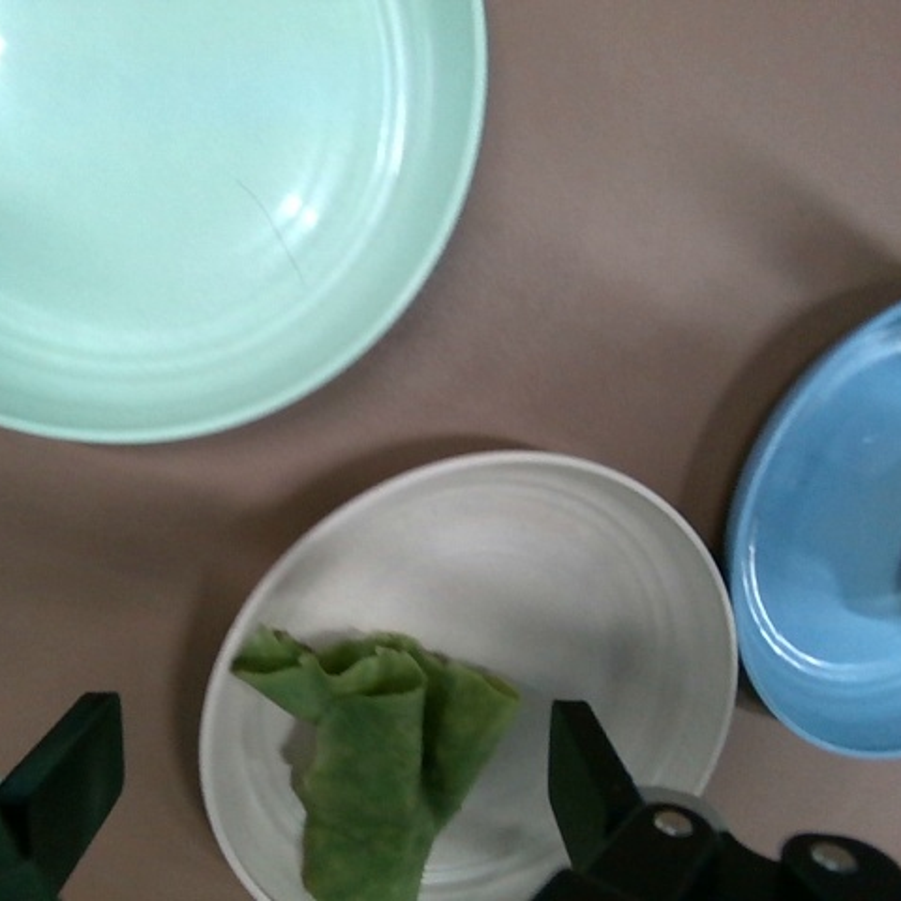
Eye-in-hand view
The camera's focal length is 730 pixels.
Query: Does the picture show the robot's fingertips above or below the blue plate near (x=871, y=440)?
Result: below
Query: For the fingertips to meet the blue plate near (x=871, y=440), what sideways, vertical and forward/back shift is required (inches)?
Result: 8.0 inches to the right, then 2.3 inches up, then 5.0 inches forward
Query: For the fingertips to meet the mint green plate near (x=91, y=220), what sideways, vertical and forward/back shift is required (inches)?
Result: 2.8 inches to the left, then 4.9 inches up, then 1.9 inches forward
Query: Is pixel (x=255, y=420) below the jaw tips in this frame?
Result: no
